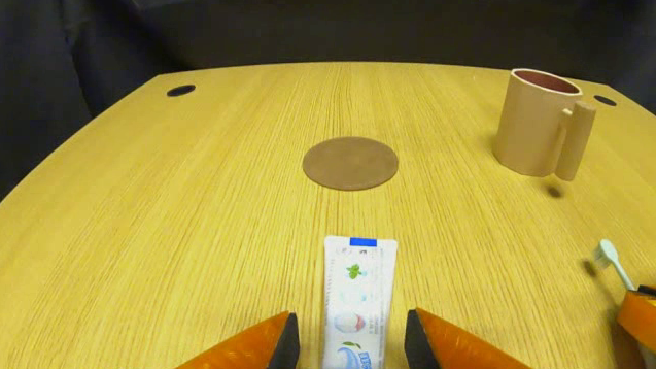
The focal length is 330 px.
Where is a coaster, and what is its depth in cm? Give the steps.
Pixel: (349, 162)
Opposite edges: (303, 163), (398, 163)
Span in the image = 398 - 303 = 95 px
True span: about 8.7 cm
Depth = focal length * true span / span in the image = 330 * 8.7 / 95 = 30.2 cm
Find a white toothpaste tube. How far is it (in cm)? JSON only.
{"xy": [354, 342], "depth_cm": 14.0}
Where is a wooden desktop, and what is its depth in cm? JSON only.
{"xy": [133, 219], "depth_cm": 23.3}
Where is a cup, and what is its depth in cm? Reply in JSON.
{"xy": [540, 121], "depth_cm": 25.5}
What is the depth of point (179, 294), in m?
0.18
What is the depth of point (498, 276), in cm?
19.5
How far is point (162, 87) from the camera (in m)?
0.52
